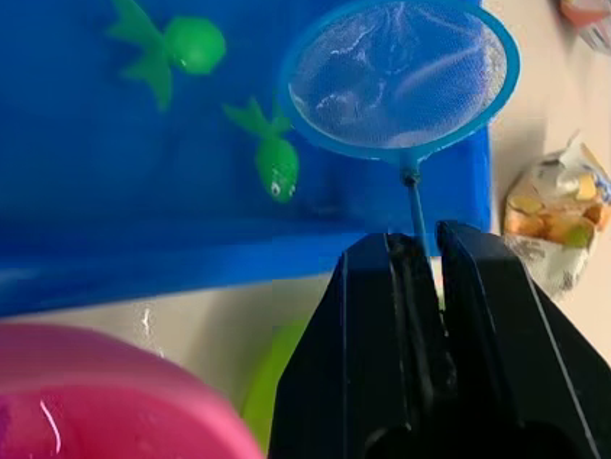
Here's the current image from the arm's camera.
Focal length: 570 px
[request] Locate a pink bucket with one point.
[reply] <60, 440>
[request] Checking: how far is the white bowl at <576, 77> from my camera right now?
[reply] can't see any white bowl
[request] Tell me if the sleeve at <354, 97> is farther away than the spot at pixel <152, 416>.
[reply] not in view
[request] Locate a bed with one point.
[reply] not found
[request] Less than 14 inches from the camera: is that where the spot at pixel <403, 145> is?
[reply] yep
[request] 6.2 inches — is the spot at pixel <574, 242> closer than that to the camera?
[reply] nope
